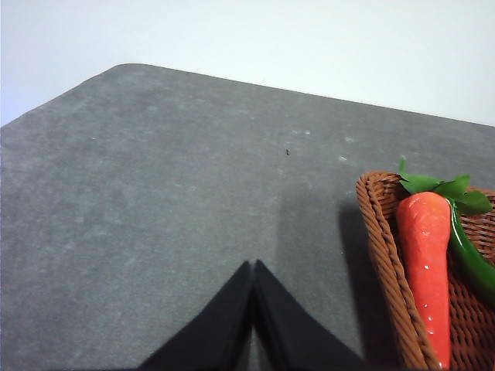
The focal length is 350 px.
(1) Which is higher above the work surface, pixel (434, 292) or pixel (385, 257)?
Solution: pixel (385, 257)
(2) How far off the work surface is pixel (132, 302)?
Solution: 0mm
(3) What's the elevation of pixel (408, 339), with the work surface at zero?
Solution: 64mm
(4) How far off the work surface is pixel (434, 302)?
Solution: 41mm
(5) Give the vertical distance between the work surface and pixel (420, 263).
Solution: 48mm
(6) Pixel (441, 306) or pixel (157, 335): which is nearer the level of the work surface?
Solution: pixel (157, 335)
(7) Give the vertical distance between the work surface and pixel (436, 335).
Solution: 34mm
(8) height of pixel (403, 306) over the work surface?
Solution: 65mm
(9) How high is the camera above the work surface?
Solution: 215mm
